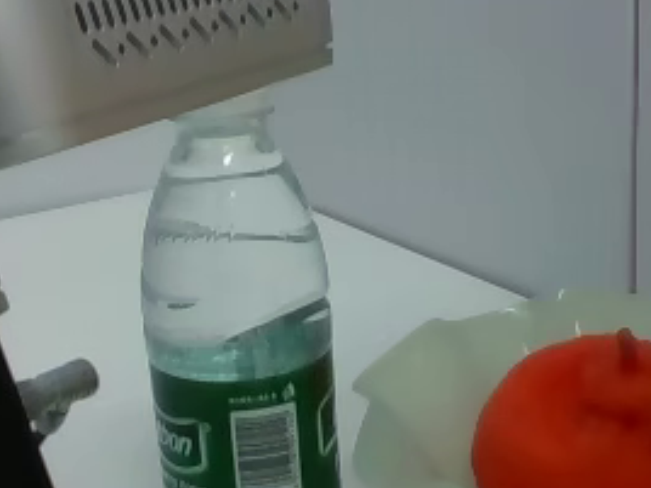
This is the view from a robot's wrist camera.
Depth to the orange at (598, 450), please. Its depth is about 47.1 cm.
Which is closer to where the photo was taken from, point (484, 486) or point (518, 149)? Point (484, 486) is in front.
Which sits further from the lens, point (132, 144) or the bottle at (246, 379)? My answer is point (132, 144).
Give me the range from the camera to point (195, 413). Looks like 45.7 cm.
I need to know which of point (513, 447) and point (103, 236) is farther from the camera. Point (103, 236) is more distant.
